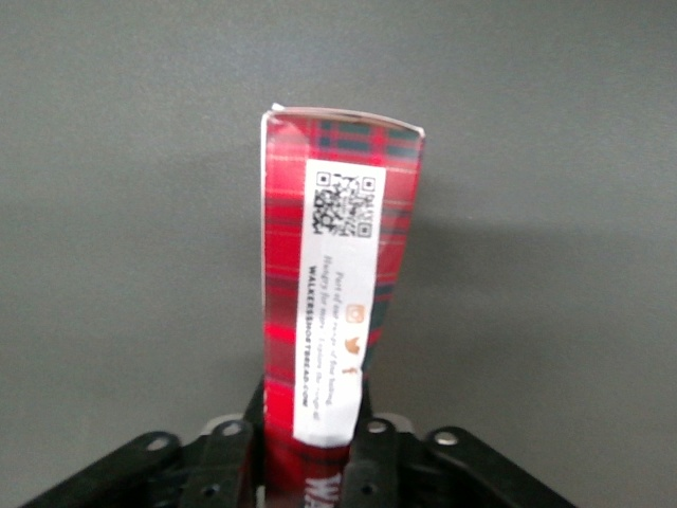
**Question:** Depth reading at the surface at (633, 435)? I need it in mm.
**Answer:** 228 mm.

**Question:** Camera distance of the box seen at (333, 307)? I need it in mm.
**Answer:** 105 mm.

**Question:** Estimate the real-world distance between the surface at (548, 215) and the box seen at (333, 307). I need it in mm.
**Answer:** 147 mm.

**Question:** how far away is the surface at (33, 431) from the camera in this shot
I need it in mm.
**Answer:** 228 mm.

